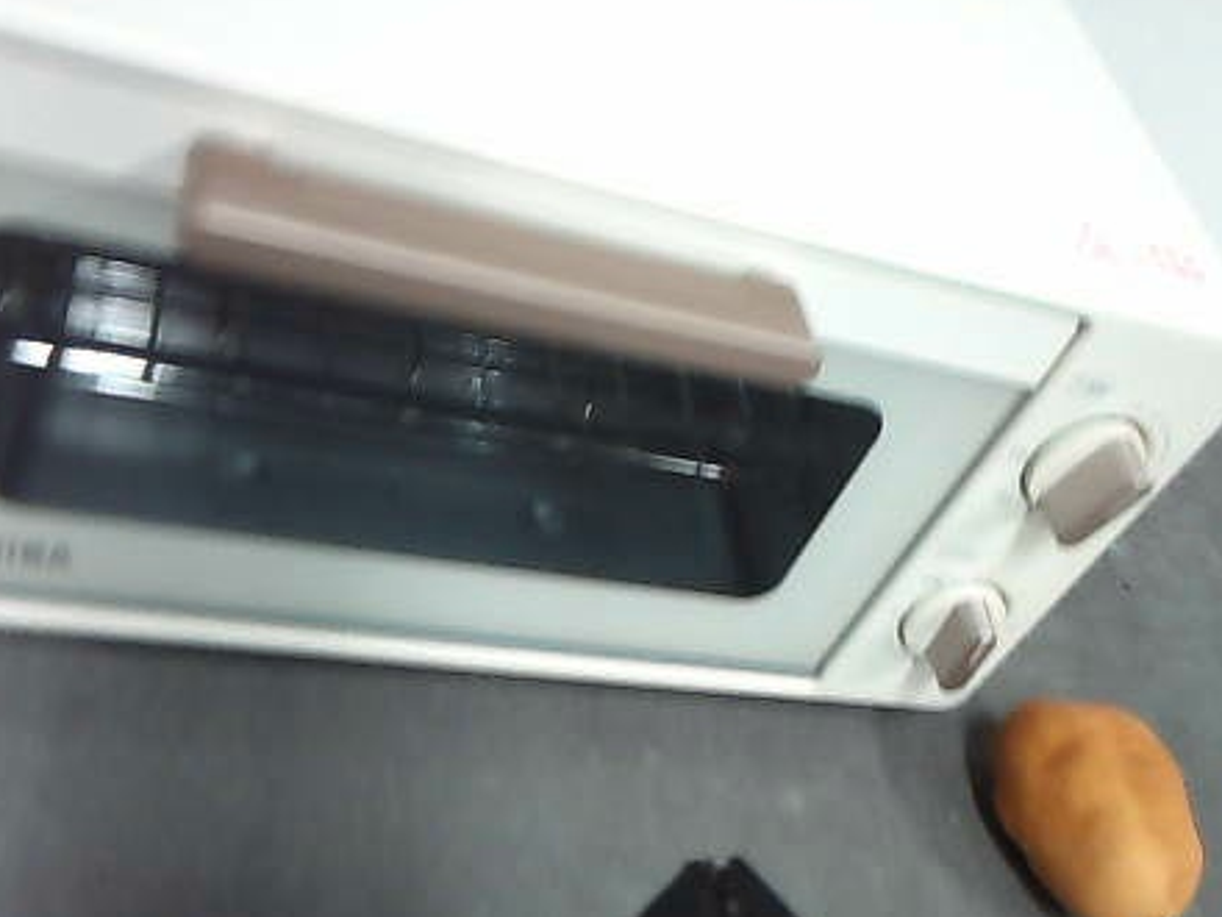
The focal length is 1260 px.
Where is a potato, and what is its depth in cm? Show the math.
Pixel: (1087, 785)
Opposite edges: (1029, 859), (1174, 762)
Size in the image = sqrt((1174 - 1029)^2 + (859 - 762)^2) = 174 px
True size ≈ 6.4 cm
Depth = focal length * true size / size in the image = 1260 * 6.4 / 174 = 46.3 cm
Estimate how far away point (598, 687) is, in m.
0.453
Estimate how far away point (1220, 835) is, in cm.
53.2
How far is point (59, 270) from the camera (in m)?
0.271
